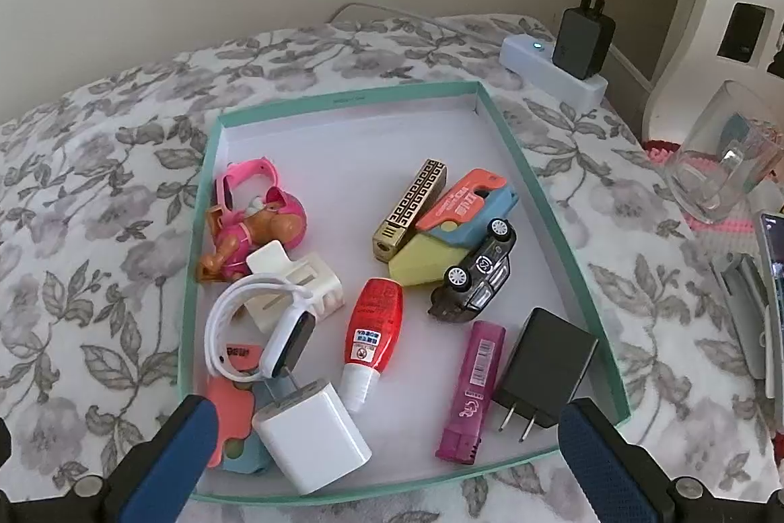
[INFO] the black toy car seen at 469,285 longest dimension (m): 0.068
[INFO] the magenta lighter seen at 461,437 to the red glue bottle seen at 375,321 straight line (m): 0.075
